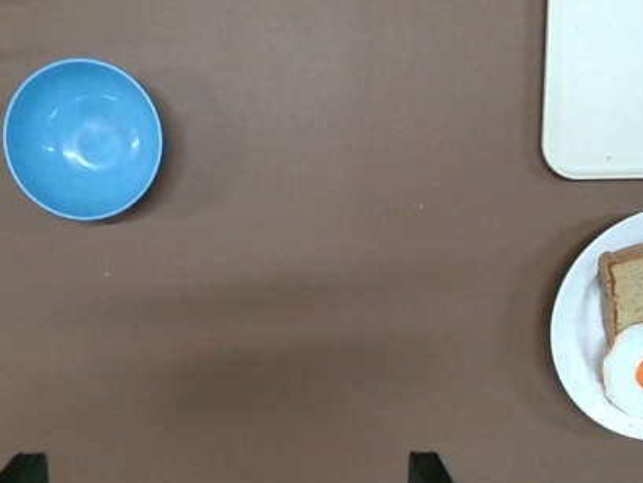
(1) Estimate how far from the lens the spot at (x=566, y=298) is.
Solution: 57.5 cm
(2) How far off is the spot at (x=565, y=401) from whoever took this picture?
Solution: 61.6 cm
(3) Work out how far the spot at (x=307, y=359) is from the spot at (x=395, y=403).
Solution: 9.7 cm
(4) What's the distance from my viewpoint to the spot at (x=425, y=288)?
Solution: 58.9 cm
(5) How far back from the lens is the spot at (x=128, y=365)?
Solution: 57.4 cm
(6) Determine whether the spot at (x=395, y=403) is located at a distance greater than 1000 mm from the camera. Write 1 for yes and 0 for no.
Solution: 0
